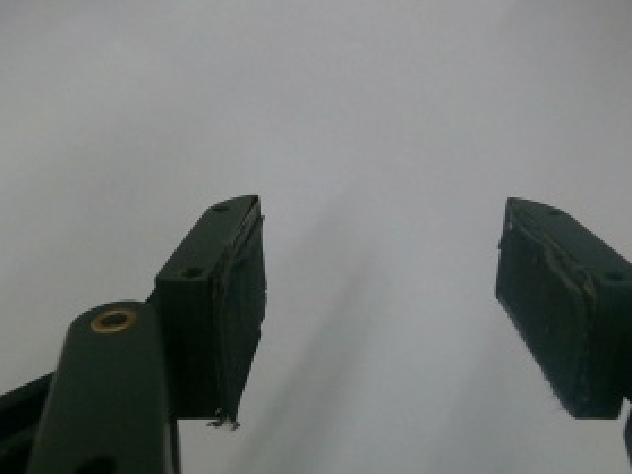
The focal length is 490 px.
Prompt: Judge whether the point at (225, 164) lies more than 40cm away from the camera.
Response: No.

Prompt: Say which is nearer to the lens: the point at (420, 463) or the point at (318, 12). Reply in plain English.
Response: Of the point at (420, 463) and the point at (318, 12), the shallower in depth is the point at (420, 463).

Prompt: Let me know the depth of the point at (349, 327). Reply in plain English.
Response: In this image, the depth of the point at (349, 327) is roughly 16.5cm.

Prompt: What's the spatial distance between the point at (189, 21) and the point at (318, 12)? Reply in plain English.
Response: The 3D distance between the point at (189, 21) and the point at (318, 12) comes to 5.6cm.

